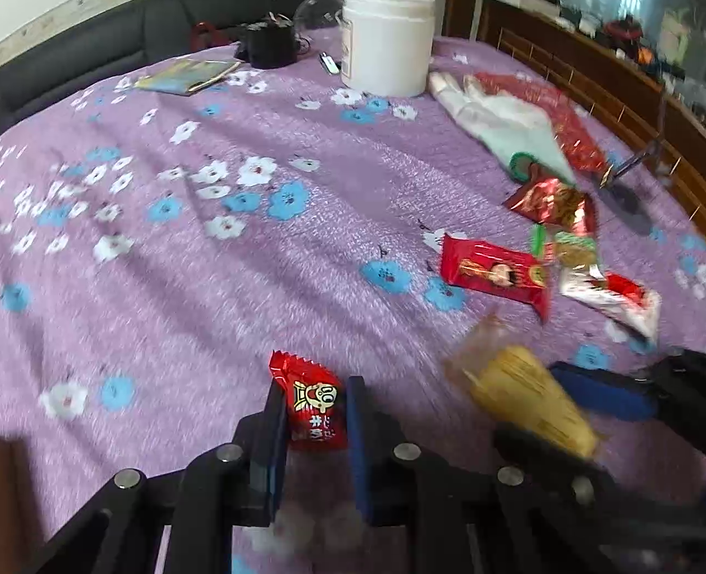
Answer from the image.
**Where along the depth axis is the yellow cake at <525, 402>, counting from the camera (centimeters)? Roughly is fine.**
About 13 cm.

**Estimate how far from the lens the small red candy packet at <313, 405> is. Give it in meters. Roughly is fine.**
Close to 0.11 m.

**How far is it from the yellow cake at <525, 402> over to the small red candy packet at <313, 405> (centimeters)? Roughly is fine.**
Around 9 cm.

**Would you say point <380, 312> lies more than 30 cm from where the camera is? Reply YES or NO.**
NO

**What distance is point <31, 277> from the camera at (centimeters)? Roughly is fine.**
I'd estimate 15 cm.

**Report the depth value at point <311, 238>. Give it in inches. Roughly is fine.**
Estimated at 7 in.

